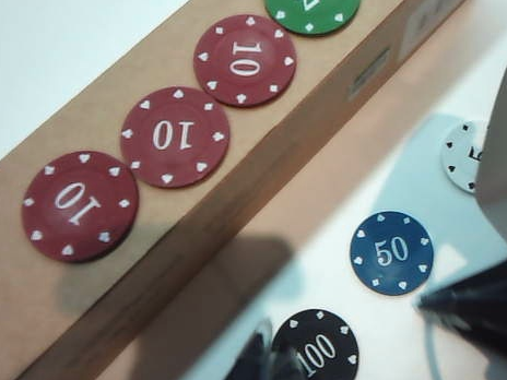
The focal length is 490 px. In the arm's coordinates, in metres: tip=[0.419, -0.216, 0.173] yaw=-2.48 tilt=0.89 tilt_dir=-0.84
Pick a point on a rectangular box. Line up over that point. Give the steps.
Rectangular box: pixel (43, 321)
Spot straight below the gripper: (316, 356)
Gap right in the picture ≈ -0.082 m
Gap up in the picture ≈ 0.009 m
Picture right, in the arm's axes = (cos(yaw), sin(yaw)) = (cos(-2.48), sin(-2.48)) = (-0.789, -0.614)
Picture up, in the arm's axes = (-sin(yaw), cos(yaw)) = (0.614, -0.789)
Move = gap right × picture right + gap up × picture up = -0.082 × (-0.789, -0.614) + 0.009 × (0.614, -0.789) = (0.070, 0.043) m
Goal = tip + move = (0.419, -0.216) + (0.070, 0.043) = (0.489, -0.173) m
Length of the move = √(0.070² + 0.043²) = 0.082 m
Already lined up (within 0.02 m)? 0.082 ≥ 0.02, so no
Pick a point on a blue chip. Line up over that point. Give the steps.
Blue chip: pixel (390, 242)
Spot straight below the gripper: (316, 356)
Gap right in the picture ≈ 0.034 m
Gap up in the picture ≈ 0.050 m
Picture right, in the arm's axes = (cos(yaw), sin(yaw)) = (cos(-2.48), sin(-2.48)) = (-0.789, -0.614)
Picture up, in the arm's axes = (-sin(yaw), cos(yaw)) = (0.614, -0.789)
Move = gap right × picture right + gap up × picture up = 0.034 × (-0.789, -0.614) + 0.050 × (0.614, -0.789) = (0.004, -0.060) m
Goal = tip + move = (0.419, -0.216) + (0.004, -0.060) = (0.423, -0.276) m
Length of the move = √(0.004² + (-0.060)²) = 0.060 m
Already lined up (within 0.02 m)? 0.060 ≥ 0.02, so no
